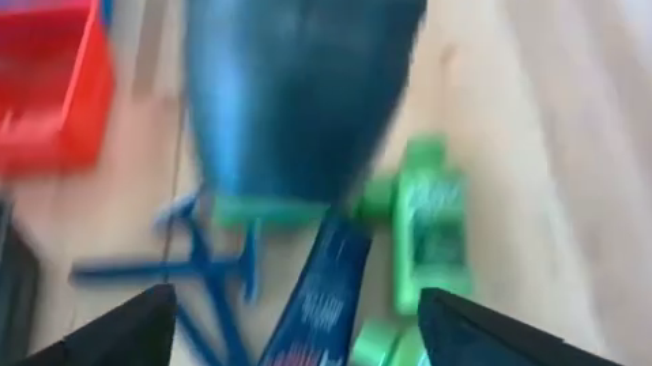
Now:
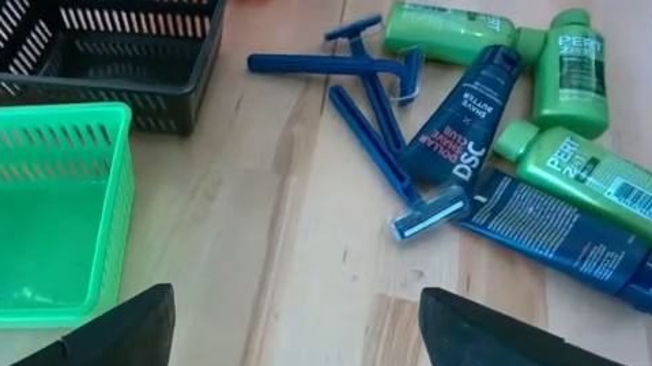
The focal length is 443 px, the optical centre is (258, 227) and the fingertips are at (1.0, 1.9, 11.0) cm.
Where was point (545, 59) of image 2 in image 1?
[397, 219]
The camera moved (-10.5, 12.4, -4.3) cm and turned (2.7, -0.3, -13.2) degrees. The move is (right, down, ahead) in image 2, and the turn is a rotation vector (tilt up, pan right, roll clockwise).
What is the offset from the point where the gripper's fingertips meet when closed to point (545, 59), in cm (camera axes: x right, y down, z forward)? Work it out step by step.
In image 1: (397, 219)
Lens distortion: small
Without the rotation = (397, 219) rotated by (-2.7, 0.3, 13.2) degrees = (396, 272)
Parallax in y = 272 - 59 = 213 px
Pixels from centre = 272 - 227 = 45 px
Depth = (focal length * move down - pixels from centre * move ahead) / parallax = (443 * 12.4 - 45 * (-4.3)) / 213 = (5493.2 - (-193.5)) / 213 = 5686.7 / 213 = 26.7 cm
Right of the camera ≈ 17.5 cm
Down from the camera ≈ -10.3 cm
Offset = (right, down, depth) - fingertips = (17.5, -10.3, 26.7) - (1.0, 1.9, 11.0) = (16.5, -12.2, 15.7) cm
Between the fingers? no
